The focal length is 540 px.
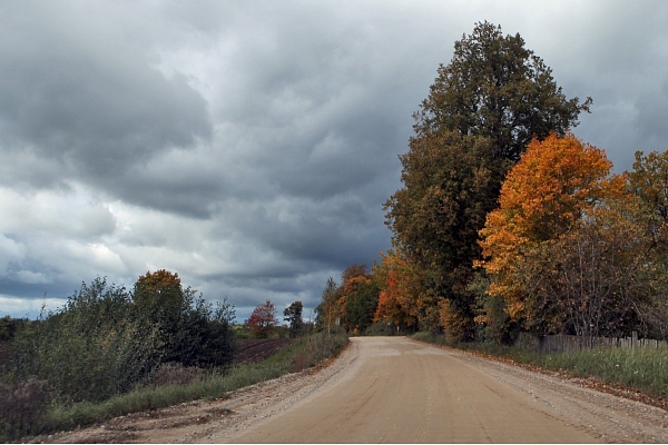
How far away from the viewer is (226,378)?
1798 centimetres

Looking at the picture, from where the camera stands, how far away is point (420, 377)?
60.0ft

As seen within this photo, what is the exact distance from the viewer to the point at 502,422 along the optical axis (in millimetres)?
9922

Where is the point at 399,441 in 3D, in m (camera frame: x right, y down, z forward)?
(1.03, 3.47, 8.52)

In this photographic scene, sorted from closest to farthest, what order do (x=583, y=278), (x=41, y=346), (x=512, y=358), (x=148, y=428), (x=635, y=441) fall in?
(x=635, y=441) < (x=148, y=428) < (x=41, y=346) < (x=583, y=278) < (x=512, y=358)

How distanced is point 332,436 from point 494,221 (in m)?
18.6

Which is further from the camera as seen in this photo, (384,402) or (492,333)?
(492,333)

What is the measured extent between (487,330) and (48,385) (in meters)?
22.7

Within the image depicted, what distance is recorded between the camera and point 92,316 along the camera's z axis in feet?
69.7

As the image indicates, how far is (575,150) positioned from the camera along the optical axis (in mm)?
24281

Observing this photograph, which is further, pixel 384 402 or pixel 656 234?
pixel 656 234

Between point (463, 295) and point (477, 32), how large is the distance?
17.6m

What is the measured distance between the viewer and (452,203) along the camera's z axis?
30.4 meters

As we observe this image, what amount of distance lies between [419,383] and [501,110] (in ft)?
74.0

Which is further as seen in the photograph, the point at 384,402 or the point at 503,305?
the point at 503,305

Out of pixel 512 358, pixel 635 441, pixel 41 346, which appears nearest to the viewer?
pixel 635 441

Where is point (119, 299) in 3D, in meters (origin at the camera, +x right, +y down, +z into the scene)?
(-9.81, 3.54, 24.56)

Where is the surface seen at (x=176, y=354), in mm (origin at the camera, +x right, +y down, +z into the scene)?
(-7985, 6687, 27203)

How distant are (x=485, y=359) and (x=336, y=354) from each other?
989 centimetres

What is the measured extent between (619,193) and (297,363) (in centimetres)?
1703

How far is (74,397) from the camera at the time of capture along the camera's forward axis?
14797 mm

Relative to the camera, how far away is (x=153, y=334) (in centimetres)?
2028

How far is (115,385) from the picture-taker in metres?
17.0
